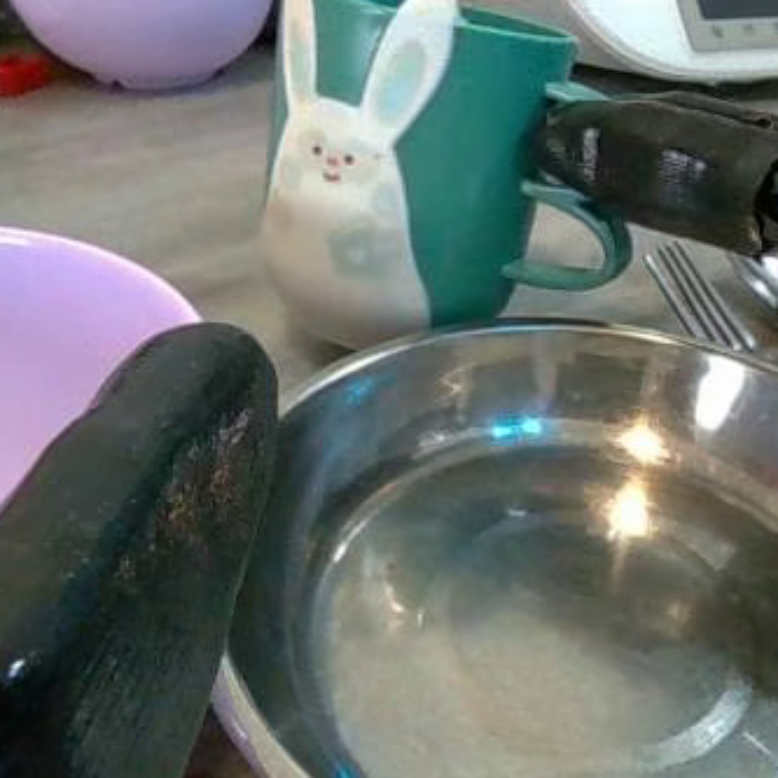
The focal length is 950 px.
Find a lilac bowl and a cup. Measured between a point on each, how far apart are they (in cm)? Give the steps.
Lilac bowl: at (148, 8), depth ≈ 45.9 cm
Cup: at (412, 99), depth ≈ 22.3 cm
Offset across the image ≈ 18.6 cm
Depth offset = 45.9 − 22.3 = 23.6 cm
Total distance = √(offset across the image² + depth offset²) = √(18.6² + 23.6²) = 30.0 cm
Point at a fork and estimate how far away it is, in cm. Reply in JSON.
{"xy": [699, 309], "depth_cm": 33.1}
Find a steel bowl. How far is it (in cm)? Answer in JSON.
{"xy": [585, 627], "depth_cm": 20.5}
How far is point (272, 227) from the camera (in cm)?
24.9
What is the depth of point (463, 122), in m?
0.229
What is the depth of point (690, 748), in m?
0.180
